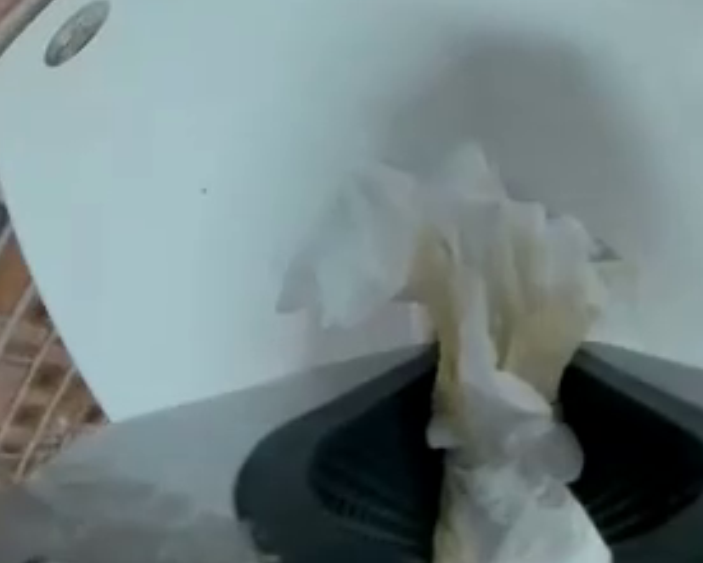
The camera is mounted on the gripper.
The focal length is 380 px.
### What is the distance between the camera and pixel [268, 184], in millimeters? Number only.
153

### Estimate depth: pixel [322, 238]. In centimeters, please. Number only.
14.2

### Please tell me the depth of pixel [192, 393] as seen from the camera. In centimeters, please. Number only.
14.5

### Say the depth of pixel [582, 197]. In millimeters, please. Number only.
118

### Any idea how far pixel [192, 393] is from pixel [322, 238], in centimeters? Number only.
7.2

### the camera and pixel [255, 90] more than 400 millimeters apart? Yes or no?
No.

